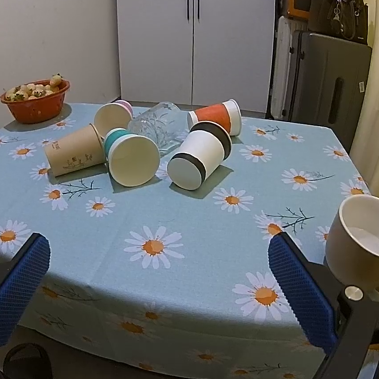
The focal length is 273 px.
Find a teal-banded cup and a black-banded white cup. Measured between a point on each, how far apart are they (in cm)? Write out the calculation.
Teal-banded cup: at (130, 155), depth ≈ 37.6 cm
Black-banded white cup: at (200, 158), depth ≈ 36.4 cm
Difference in the image plane ≈ 9.5 cm
Depth difference = 37.6 − 36.4 = 1.2 cm
Straight-line distance = √(difference in the image plane² + depth difference²) = √(9.5² + 1.2²) = 9.6 cm
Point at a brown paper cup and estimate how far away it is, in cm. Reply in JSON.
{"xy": [74, 156], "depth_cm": 40.2}
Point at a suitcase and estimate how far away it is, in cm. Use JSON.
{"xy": [325, 89], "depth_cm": 104.2}
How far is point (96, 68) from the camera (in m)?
1.574
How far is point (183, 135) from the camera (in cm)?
54.1
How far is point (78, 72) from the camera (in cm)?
138.7
